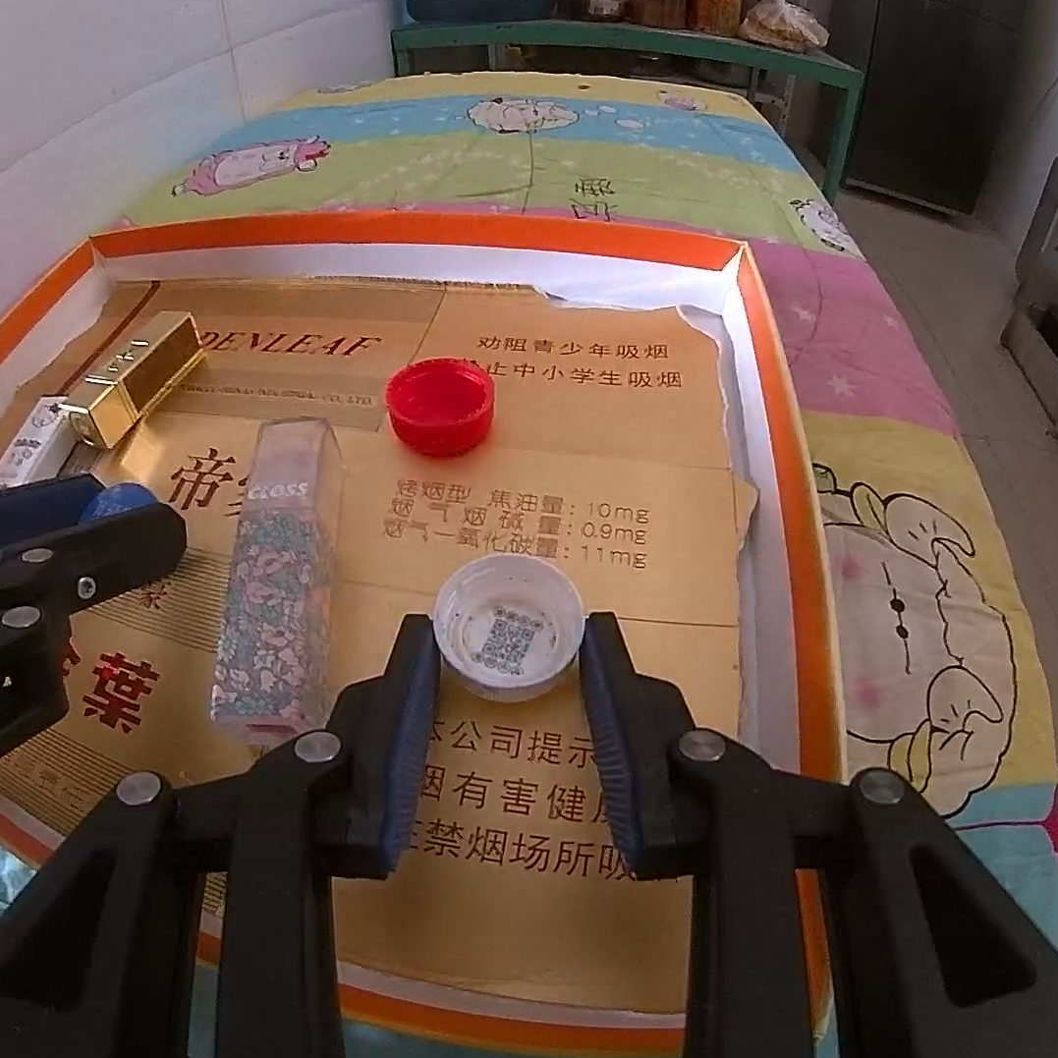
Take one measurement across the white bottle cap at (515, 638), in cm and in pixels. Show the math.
Actual span ≈ 3.1 cm
Edge pixels: (488, 555), (534, 697)
Apparent span = √((534 − 488)² + (697 − 555)²) = 149 px
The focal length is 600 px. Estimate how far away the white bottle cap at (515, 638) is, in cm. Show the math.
Depth = focal length × actual span ÷ apparent span = 600 × 3.1 ÷ 149 = 12.5 cm
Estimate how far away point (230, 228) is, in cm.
22.0
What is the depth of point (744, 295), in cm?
18.7
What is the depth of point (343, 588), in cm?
14.0
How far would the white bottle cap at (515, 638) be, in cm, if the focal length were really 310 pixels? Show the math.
Depth = focal length × actual span ÷ apparent span = 310 × 3.1 ÷ 149 = 6.4 cm
